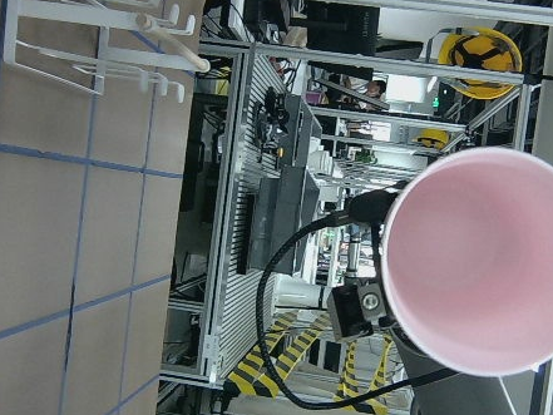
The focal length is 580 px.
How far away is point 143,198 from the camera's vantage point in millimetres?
997

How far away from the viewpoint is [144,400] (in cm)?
108.1

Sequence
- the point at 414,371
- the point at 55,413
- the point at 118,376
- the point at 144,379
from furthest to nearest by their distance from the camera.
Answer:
1. the point at 144,379
2. the point at 118,376
3. the point at 55,413
4. the point at 414,371

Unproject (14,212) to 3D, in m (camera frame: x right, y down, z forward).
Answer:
(-0.298, 0.006, 0.689)

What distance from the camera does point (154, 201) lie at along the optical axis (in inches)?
40.85

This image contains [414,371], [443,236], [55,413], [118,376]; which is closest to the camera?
[443,236]

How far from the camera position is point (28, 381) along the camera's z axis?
74.7 cm

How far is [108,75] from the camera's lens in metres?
0.821

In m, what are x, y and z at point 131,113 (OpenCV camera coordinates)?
(-0.224, -0.146, 0.928)

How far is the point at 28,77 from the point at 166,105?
1.190 feet

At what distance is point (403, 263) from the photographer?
1.173 feet

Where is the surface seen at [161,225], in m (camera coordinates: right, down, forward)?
(-0.207, 0.032, 1.068)

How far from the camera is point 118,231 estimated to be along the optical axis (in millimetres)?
929

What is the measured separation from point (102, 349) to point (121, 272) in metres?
0.121

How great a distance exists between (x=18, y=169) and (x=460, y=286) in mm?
537

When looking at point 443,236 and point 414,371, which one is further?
point 414,371

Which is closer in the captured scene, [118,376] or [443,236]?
[443,236]

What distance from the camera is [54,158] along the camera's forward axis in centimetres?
75.2

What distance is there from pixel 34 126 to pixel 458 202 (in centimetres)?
54.1

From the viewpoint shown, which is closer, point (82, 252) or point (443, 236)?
point (443, 236)

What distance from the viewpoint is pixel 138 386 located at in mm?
1051

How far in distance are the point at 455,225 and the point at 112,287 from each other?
0.693m

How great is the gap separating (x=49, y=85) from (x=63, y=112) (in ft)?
0.139
